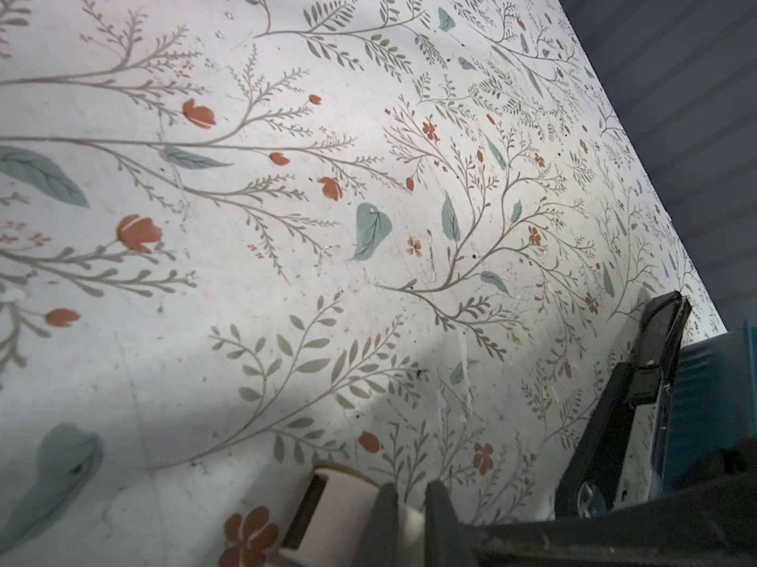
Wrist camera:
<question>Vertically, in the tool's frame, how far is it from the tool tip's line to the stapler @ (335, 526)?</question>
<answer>Down: 0.9 centimeters</answer>
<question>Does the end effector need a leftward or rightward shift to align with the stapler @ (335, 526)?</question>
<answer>Left</answer>
